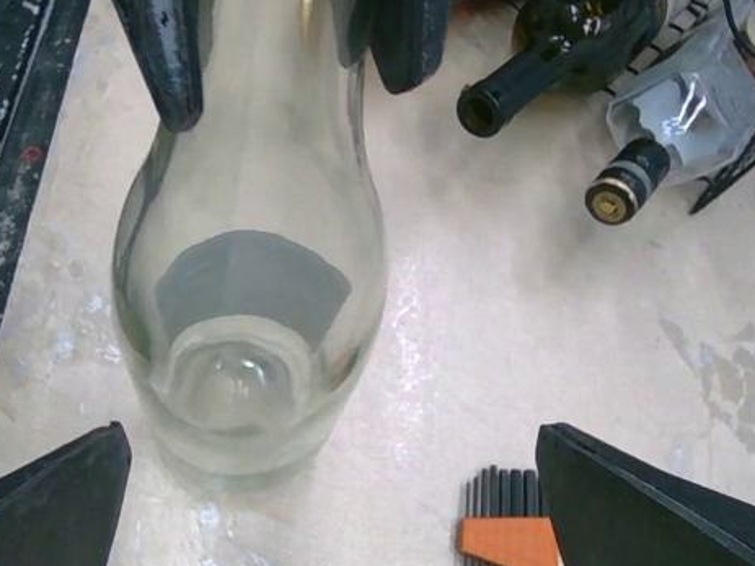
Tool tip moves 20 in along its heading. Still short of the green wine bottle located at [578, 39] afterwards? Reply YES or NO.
NO.

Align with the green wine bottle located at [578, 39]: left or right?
Right.

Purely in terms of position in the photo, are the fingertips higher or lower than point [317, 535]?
Higher.

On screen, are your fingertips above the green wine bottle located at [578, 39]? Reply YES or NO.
NO.

